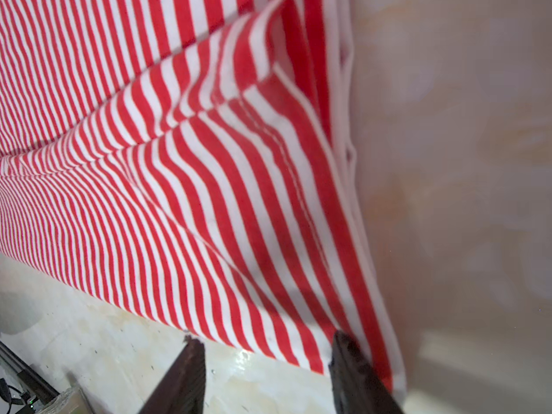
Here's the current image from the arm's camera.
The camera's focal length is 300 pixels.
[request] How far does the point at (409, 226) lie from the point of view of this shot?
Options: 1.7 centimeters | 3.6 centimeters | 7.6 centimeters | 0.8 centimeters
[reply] 7.6 centimeters
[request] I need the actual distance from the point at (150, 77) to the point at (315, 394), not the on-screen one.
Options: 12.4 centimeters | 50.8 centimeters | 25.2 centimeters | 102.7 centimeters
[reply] 12.4 centimeters
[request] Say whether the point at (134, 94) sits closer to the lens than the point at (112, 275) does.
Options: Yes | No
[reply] Yes
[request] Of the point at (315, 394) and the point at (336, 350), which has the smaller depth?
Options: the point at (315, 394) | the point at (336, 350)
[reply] the point at (336, 350)
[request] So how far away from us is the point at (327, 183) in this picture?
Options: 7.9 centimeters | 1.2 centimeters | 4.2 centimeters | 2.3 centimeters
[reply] 7.9 centimeters
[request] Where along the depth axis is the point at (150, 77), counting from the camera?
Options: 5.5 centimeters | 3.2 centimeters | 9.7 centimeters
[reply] 9.7 centimeters
